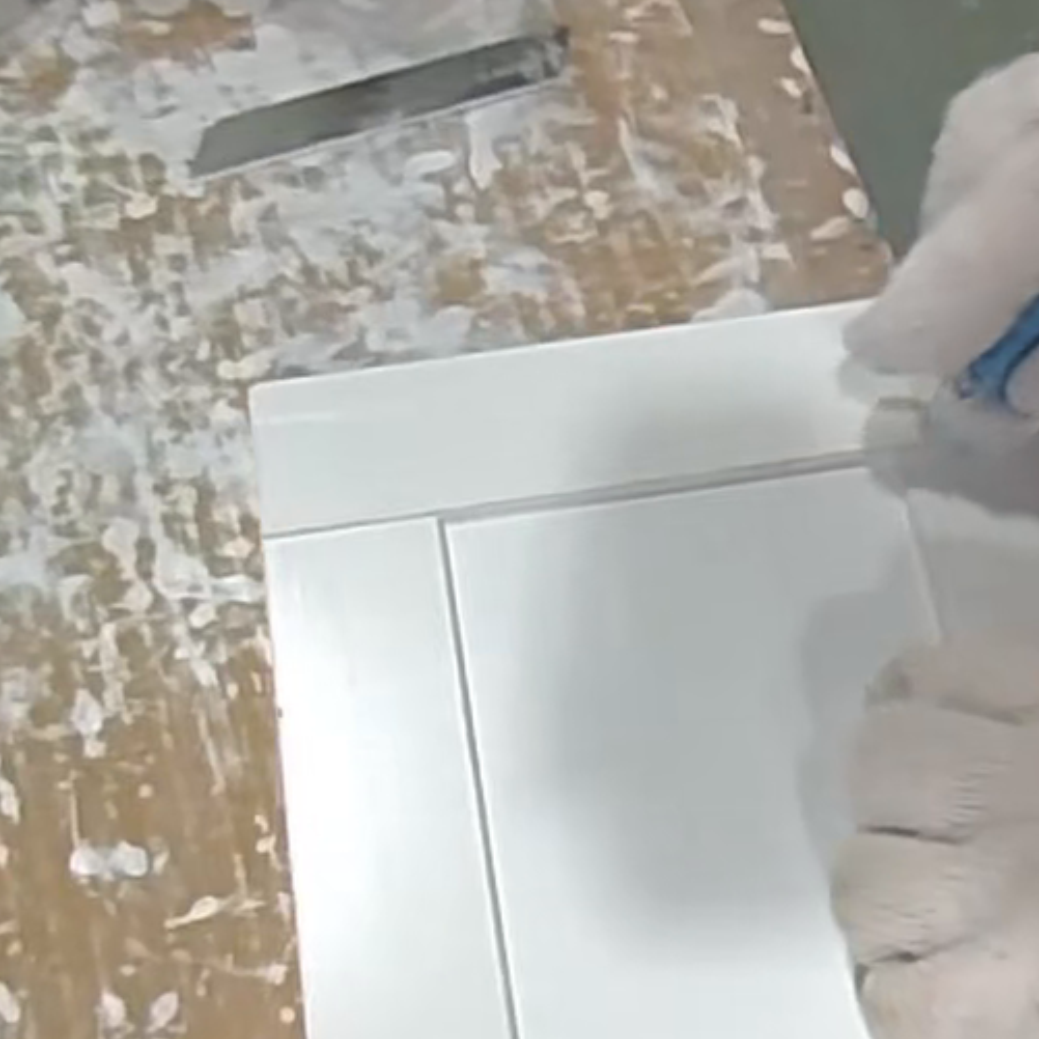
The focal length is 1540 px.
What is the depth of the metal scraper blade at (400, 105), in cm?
38.6
